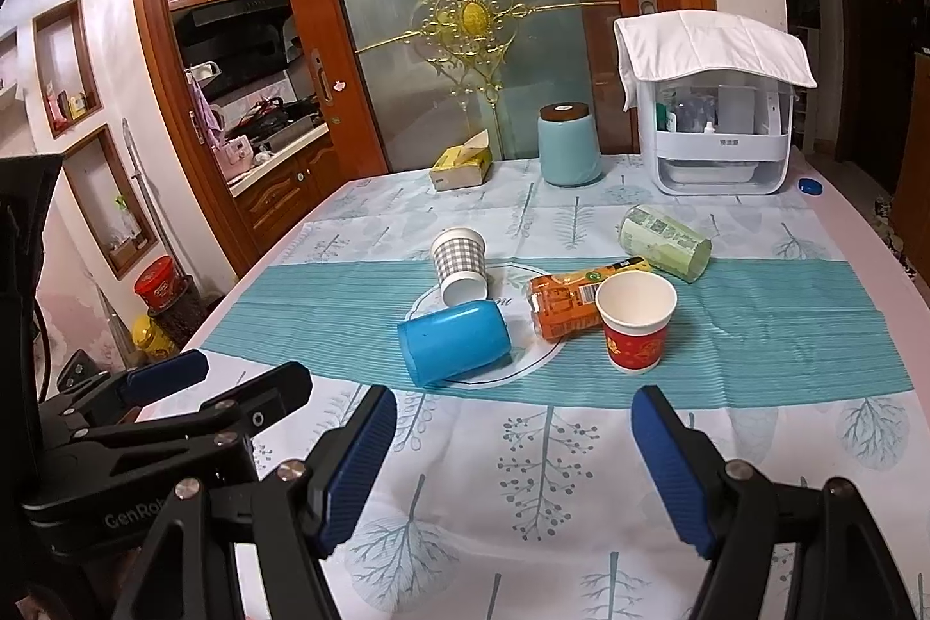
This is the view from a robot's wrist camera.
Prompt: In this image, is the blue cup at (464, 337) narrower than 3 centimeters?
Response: No.

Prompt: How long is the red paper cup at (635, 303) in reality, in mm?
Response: 91 millimeters.

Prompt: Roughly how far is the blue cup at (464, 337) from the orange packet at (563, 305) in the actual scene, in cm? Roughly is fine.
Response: 10 centimeters.

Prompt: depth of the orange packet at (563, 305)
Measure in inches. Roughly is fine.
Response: 14 inches.

